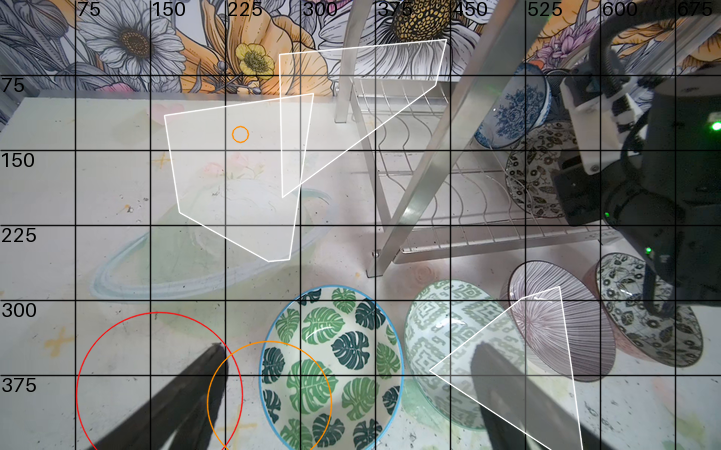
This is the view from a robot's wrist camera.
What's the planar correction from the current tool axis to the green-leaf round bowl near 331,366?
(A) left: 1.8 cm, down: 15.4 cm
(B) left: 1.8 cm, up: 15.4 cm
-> A
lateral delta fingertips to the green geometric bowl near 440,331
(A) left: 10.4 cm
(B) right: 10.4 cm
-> B
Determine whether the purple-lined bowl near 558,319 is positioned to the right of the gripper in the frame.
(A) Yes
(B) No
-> A
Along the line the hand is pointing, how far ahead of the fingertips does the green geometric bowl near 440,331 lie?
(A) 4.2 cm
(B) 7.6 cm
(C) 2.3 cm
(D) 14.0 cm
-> D
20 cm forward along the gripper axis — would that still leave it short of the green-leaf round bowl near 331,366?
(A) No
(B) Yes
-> A
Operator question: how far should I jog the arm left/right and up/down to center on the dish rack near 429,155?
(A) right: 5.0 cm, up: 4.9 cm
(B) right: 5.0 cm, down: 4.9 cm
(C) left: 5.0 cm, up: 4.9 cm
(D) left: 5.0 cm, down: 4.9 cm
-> A
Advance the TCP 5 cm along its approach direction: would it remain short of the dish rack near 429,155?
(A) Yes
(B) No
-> A
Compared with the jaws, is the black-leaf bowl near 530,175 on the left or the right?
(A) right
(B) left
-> A
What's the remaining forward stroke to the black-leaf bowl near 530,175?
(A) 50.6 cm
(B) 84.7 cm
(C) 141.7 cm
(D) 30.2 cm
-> D
